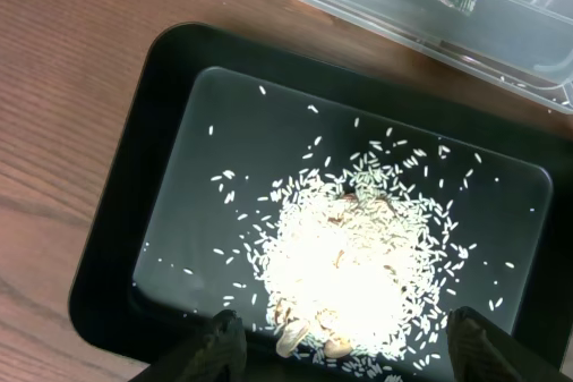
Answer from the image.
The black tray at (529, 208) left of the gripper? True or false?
false
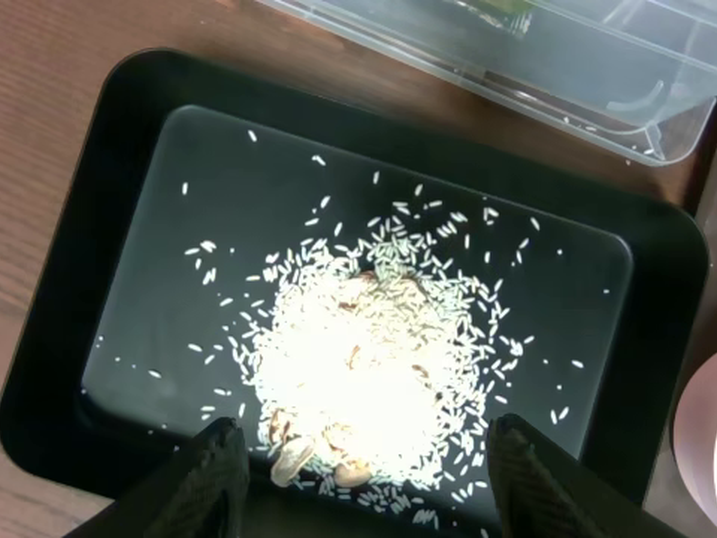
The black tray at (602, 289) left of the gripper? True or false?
false
